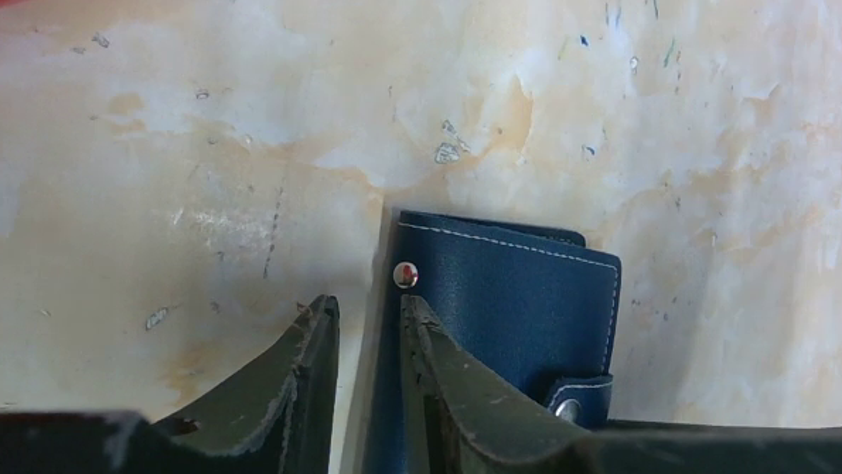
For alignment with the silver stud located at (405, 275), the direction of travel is right.
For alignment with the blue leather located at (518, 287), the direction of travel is right.
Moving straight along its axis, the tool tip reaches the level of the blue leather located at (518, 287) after 1.7 cm.
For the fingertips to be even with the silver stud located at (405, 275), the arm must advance 1.2 cm.
